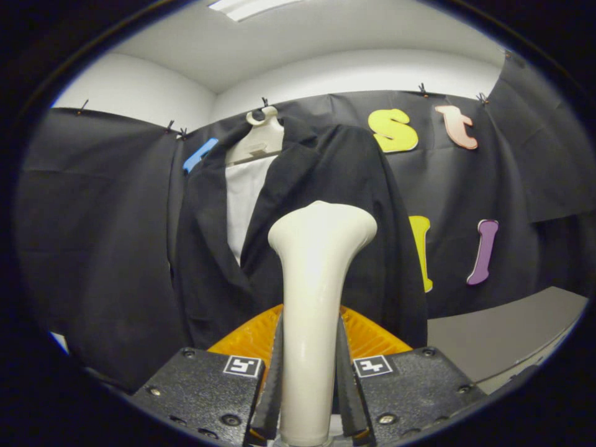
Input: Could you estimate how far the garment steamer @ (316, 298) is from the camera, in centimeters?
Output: Its depth is about 10.9 cm.
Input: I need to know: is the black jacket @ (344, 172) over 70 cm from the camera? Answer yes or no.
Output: no
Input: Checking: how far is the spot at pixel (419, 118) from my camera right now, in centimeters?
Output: Its depth is about 63.3 cm.
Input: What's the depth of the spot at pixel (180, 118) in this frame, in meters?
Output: Looks like 1.307 m.
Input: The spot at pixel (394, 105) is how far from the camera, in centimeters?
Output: About 67.2 cm.
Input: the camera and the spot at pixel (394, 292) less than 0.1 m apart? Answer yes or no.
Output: no
